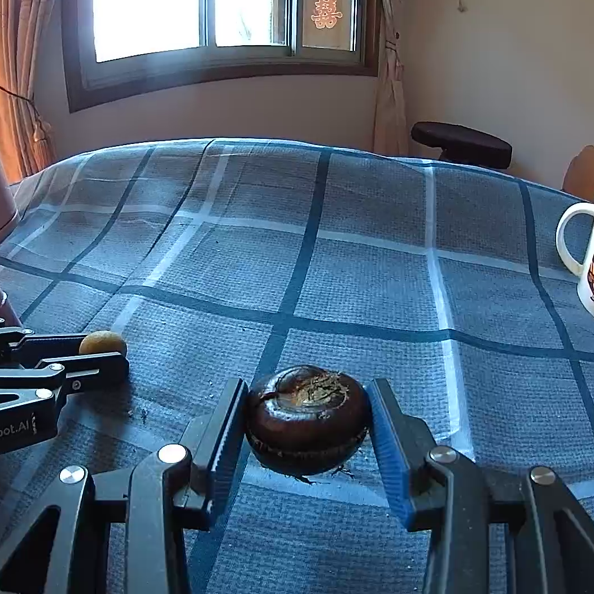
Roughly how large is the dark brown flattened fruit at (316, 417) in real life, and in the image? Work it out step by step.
True span ≈ 4.1 cm
Endpoints: (247, 442), (368, 399)
Span in the image = sqrt((368 - 247)^2 + (442 - 399)^2) = 128 px
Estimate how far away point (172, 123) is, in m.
1.130
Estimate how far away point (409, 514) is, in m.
0.064
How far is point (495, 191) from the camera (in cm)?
28.7
